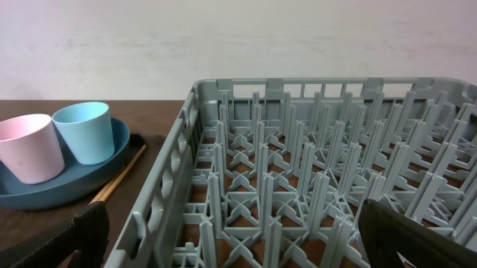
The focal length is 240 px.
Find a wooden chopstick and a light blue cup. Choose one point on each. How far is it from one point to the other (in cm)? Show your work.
Wooden chopstick: pixel (109, 189), depth ≈ 33.4 cm
Light blue cup: pixel (95, 135), depth ≈ 35.2 cm
Offset across the image ≈ 8.2 cm
Depth offset = 35.2 − 33.4 = 1.8 cm
Distance = √(offset across the image² + depth offset²) = √(8.2² + 1.8²) = 8.4 cm
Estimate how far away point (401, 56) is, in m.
0.542
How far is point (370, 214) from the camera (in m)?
0.084
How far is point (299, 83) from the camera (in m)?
0.453
